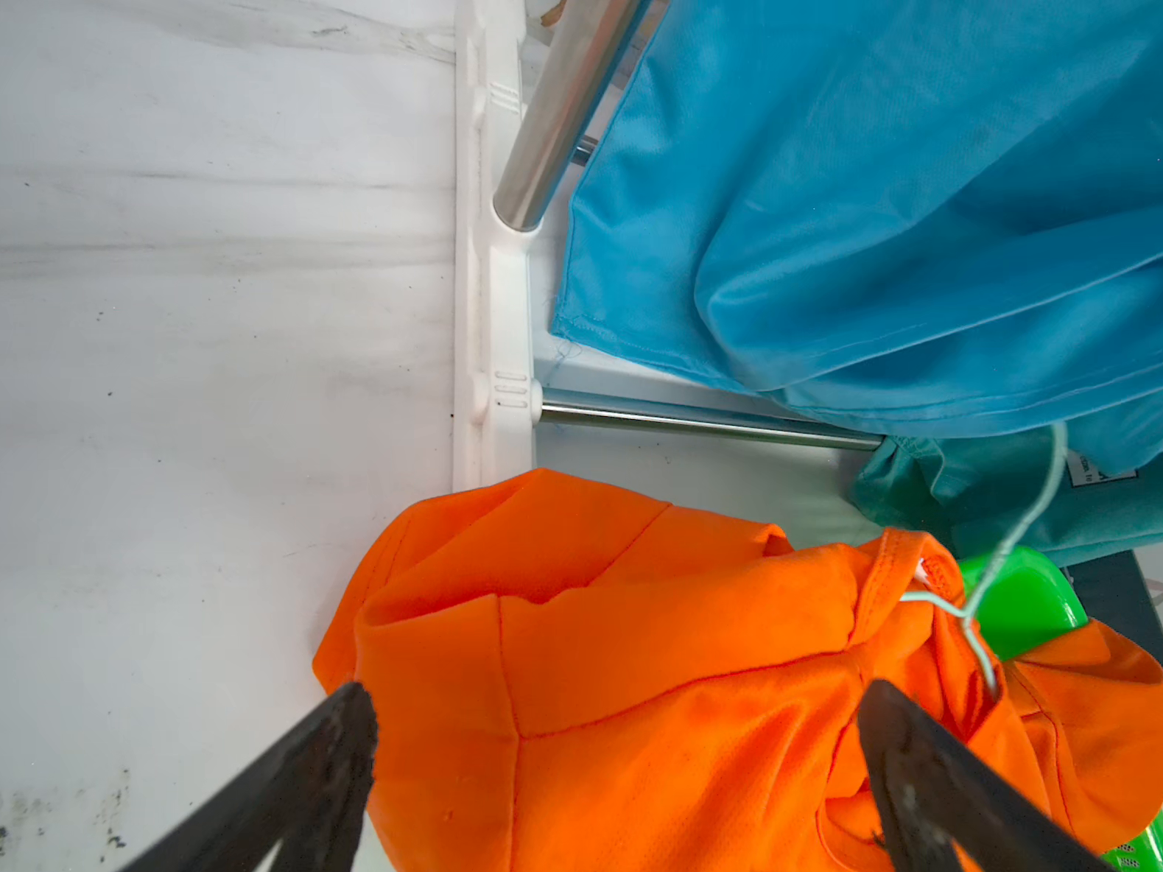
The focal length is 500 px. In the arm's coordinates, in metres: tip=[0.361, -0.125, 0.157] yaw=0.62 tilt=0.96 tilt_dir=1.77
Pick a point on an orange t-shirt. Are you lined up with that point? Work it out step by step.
Orange t-shirt: pixel (619, 667)
Going straight down, the gripper lands at: (560, 698)
Gap right in the image ≈ 0.014 m
Gap up in the image ≈ 0.006 m
Image right, in the arm's axes = (cos(yaw), sin(yaw)) = (cos(0.62), sin(0.62)) = (0.814, 0.581)
Image up, in the arm's axes = (-sin(yaw), cos(yaw)) = (-0.581, 0.814)
Move = gap right * image right + gap up * image up = 0.014 * (0.814, 0.581) + 0.006 * (-0.581, 0.814) = (0.008, 0.013) m
Target = tip + move = (0.361, -0.125) + (0.008, 0.013) = (0.369, -0.112) m
Distance to move = sqrt(0.008^2 + 0.013^2) = 0.015 m
Lined up (within 0.02 m)? 0.015 < 0.02, so yes
